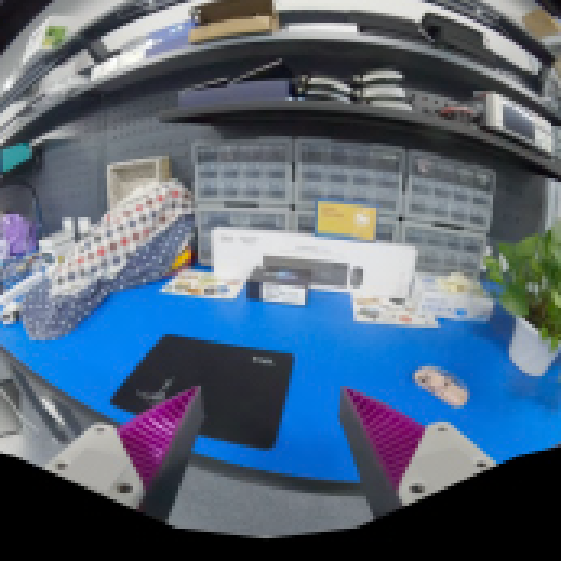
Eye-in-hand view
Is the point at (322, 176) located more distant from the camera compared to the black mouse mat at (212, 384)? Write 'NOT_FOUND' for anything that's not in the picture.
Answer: Yes
